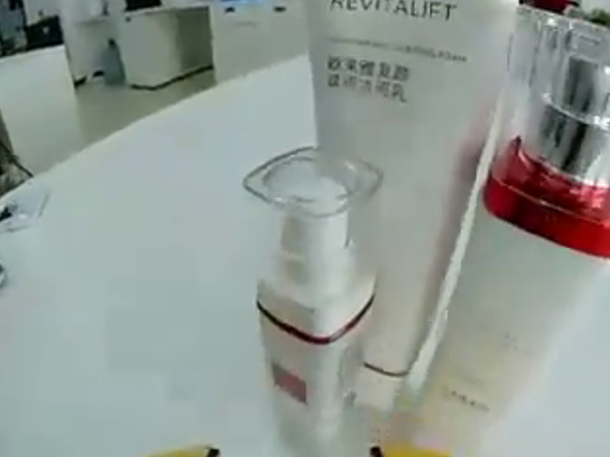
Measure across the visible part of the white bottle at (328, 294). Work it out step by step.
Physical size ≈ 3.2 cm
Endpoints: (258, 291), (372, 297)
Size in the image = sqrt((372 - 258)^2 + (297 - 291)^2) = 114 px
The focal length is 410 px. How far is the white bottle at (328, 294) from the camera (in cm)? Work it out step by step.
Distance from the camera = focal length * physical size / size in the image = 410 * 3.2 / 114 = 11.5 cm
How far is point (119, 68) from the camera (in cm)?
336.6
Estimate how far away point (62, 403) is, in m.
0.179
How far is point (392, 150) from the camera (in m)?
0.097
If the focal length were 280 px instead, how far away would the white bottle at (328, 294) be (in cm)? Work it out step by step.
Distance from the camera = focal length * physical size / size in the image = 280 * 3.2 / 114 = 7.9 cm
